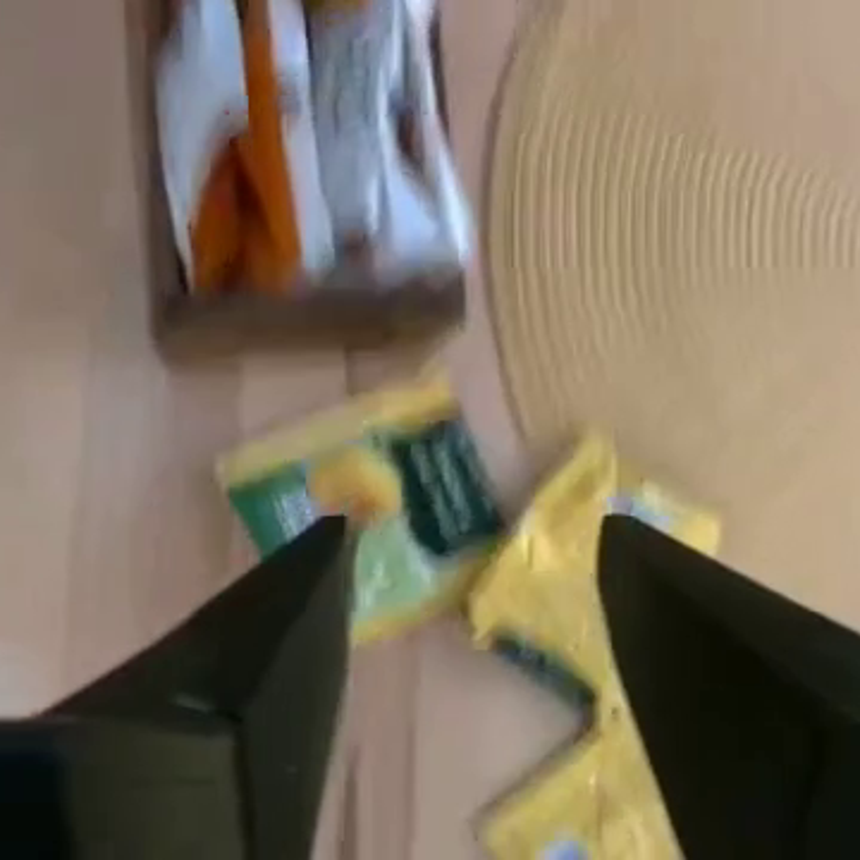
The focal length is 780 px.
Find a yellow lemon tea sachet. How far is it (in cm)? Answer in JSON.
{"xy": [376, 462], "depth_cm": 23.6}
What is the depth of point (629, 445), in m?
0.258
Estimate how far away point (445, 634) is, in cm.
23.9
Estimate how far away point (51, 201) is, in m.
0.223
